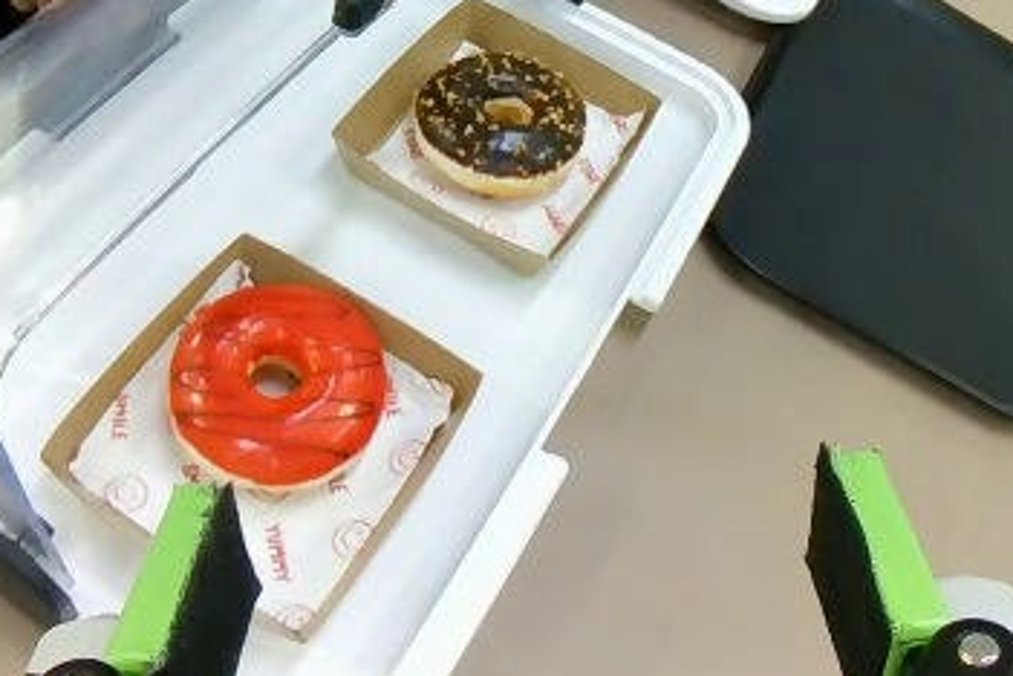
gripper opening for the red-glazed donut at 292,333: 4 inches.
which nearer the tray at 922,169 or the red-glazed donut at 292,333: The red-glazed donut.
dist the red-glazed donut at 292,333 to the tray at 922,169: 17 inches.
